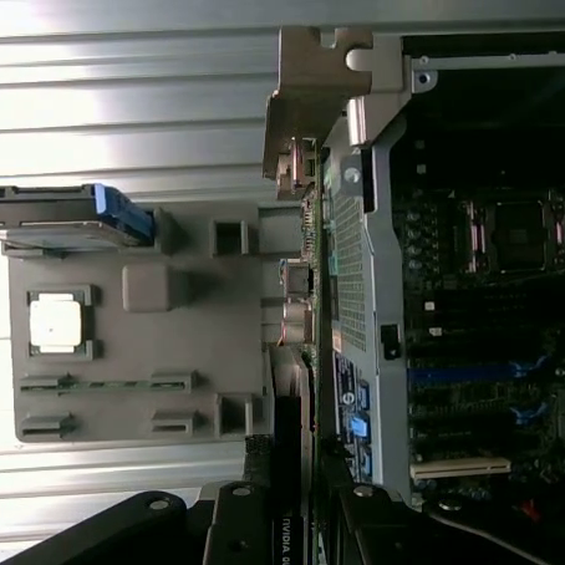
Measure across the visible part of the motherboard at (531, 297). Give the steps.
True span ≈ 31.8 cm
Endpoints: (531, 130), (531, 497)
Span in pixels = 497 − 130 = 367 px
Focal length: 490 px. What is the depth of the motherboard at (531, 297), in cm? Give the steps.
Depth = focal length × true span / span in pixels = 490 × 31.8 / 367 = 42.5 cm
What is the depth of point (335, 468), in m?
0.126
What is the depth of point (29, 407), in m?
0.429
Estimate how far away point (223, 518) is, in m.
0.094
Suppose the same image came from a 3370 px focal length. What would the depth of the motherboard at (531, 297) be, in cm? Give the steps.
Depth = focal length × true span / span in pixels = 3370 × 31.8 / 367 = 292.0 cm
